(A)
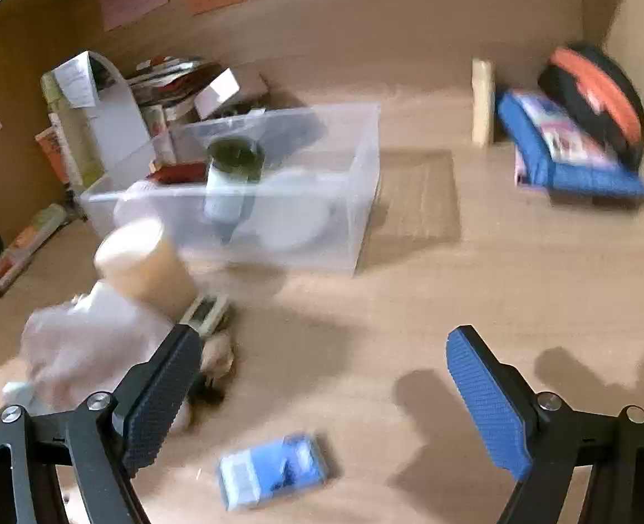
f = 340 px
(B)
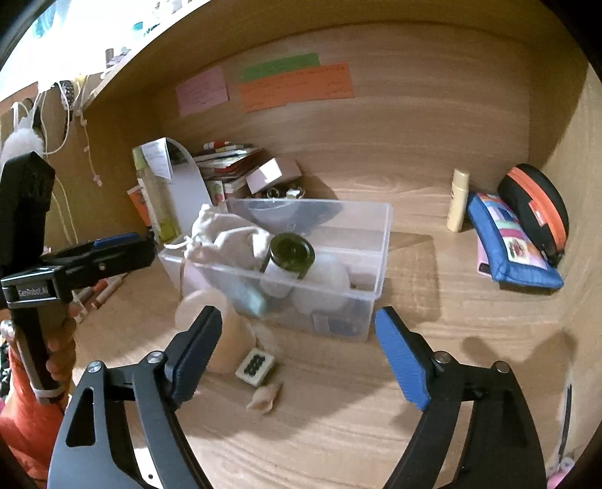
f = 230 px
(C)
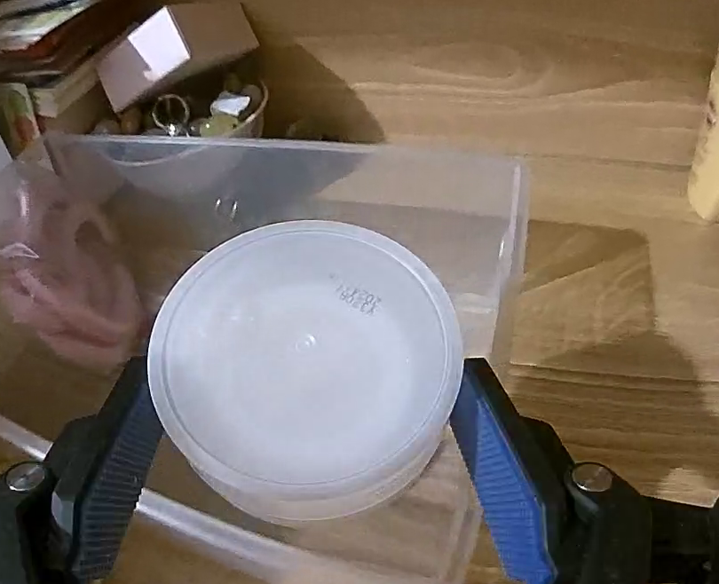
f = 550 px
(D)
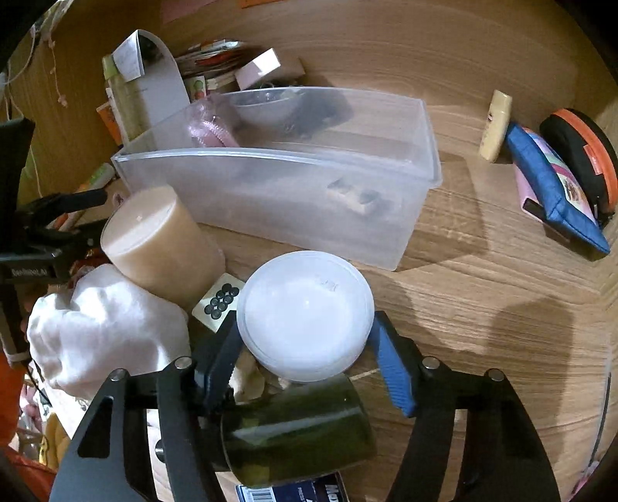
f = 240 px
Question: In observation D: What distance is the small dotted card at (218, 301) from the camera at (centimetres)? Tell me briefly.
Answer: Approximately 12.5 centimeters.

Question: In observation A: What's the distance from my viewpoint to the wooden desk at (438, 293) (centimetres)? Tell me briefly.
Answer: The depth is 21.4 centimeters.

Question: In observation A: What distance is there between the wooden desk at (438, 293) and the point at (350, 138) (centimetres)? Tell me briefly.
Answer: The distance is about 18.8 centimeters.

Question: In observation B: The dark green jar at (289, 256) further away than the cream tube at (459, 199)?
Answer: No

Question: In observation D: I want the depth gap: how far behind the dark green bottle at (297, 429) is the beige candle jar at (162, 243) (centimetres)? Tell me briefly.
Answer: Approximately 3.2 centimeters.

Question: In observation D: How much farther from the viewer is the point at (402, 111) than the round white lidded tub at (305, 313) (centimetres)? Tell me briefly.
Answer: About 7.9 centimeters.

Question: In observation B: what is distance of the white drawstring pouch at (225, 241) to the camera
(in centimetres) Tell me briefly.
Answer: Roughly 21.6 centimeters from the viewpoint.

